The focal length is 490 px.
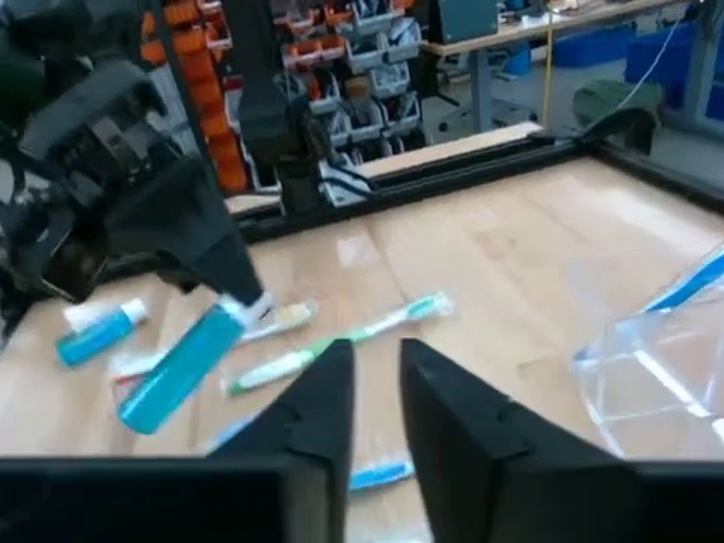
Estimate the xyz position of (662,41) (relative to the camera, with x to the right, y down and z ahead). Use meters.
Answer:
(1.683, -1.291, 2.841)

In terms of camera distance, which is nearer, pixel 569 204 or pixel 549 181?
pixel 569 204

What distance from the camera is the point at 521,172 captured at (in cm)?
63.1

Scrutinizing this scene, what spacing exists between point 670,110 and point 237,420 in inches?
128.50

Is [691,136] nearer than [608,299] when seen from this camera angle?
No

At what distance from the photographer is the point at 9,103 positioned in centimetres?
21.9

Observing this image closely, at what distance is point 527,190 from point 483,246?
13.8 centimetres

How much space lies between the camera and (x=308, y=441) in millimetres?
61

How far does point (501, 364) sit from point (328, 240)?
27.8cm

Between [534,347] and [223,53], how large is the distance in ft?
7.635

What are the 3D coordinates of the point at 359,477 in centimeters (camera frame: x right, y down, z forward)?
(-0.2, 12.3, 28.9)

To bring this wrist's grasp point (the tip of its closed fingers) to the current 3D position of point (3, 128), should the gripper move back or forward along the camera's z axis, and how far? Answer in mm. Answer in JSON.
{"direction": "forward", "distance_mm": 107}

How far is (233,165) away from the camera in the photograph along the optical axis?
8.301 ft

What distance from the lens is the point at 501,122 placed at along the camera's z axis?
3.168 meters

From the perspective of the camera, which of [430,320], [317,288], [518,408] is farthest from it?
[317,288]

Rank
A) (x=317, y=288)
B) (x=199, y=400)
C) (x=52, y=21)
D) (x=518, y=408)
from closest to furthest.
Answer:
(x=518, y=408)
(x=52, y=21)
(x=199, y=400)
(x=317, y=288)

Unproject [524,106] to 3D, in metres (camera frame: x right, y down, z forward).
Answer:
(1.064, -1.090, 3.294)

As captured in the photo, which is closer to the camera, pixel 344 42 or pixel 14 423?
pixel 14 423

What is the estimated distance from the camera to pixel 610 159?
0.603 meters

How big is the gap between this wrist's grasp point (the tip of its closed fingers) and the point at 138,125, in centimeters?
16.7

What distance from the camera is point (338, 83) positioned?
2.111 metres

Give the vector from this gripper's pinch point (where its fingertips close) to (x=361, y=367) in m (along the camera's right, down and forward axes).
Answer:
(-0.004, 0.055, 0.270)

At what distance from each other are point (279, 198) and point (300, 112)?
136 millimetres

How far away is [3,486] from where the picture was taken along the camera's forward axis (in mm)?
33

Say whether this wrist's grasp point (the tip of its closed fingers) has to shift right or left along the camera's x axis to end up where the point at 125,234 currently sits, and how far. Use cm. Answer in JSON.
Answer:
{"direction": "left", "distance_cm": 11.7}

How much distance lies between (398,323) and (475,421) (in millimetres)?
352

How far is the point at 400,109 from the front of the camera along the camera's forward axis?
2222mm
